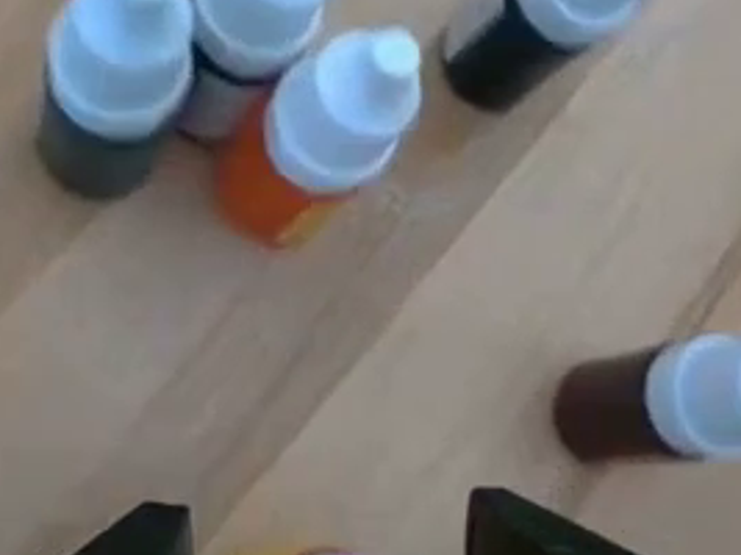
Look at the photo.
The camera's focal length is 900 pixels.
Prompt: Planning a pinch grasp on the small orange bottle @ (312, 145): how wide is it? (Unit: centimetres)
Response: 1.7 centimeters.

